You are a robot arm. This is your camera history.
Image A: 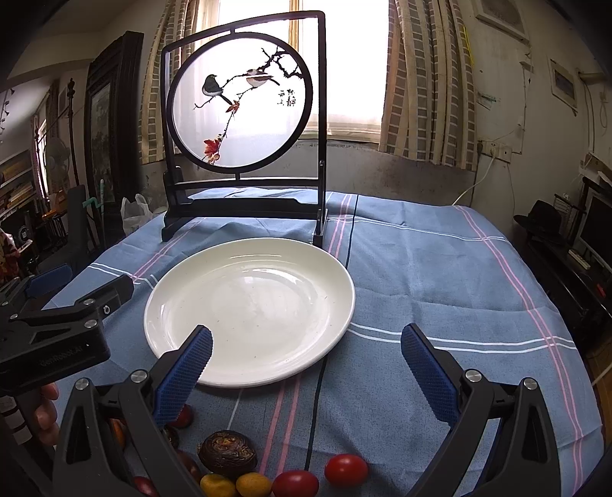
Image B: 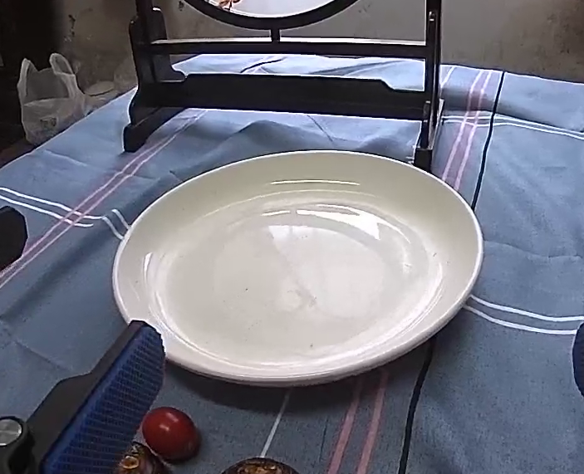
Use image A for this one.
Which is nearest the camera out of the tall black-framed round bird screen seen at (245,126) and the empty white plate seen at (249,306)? The empty white plate is nearer the lens.
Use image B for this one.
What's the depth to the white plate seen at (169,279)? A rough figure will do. The depth is 37 centimeters.
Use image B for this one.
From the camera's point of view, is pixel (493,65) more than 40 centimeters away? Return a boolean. true
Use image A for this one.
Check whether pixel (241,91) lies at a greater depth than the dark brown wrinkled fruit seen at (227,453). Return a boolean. true
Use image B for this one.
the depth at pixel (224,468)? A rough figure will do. The depth is 25 centimeters.
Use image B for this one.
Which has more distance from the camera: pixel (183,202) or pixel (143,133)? Pixel (143,133).
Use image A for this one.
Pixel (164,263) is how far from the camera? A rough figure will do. It's about 36 centimeters away.
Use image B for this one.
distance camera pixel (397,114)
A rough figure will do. Around 51 centimeters.
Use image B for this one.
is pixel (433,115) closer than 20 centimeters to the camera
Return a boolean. false
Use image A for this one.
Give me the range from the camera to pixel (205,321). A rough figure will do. About 26 centimeters from the camera.
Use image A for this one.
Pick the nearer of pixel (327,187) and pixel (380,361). Closer: pixel (380,361)
